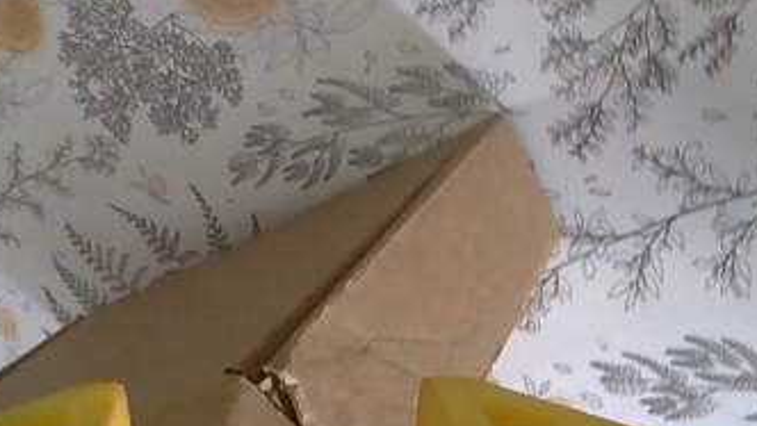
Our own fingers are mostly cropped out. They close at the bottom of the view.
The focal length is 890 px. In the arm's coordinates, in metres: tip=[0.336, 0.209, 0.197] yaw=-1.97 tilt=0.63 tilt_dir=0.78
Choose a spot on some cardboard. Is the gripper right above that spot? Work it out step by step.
Cardboard: pixel (270, 365)
Where the gripper would land: (638, 95)
Error right in the image ≈ -0.030 m
Error up in the image ≈ -0.022 m
Image right, in the arm's axes = (cos(yaw), sin(yaw)) = (cos(-1.97), sin(-1.97)) = (-0.389, -0.921)
Image up, in the arm's axes = (-sin(yaw), cos(yaw)) = (0.921, -0.389)
Move = error right × image right + error up × image up = -0.030 × (-0.389, -0.921) + (-0.022) × (0.921, -0.389) = (-0.009, 0.036) m
Target = tip + move = (0.336, 0.209) + (-0.009, 0.036) = (0.327, 0.245) m
Distance to move = √((-0.009)² + 0.036²) = 0.037 m
Lined up (within 0.02 m)? 0.037 ≥ 0.02, so no
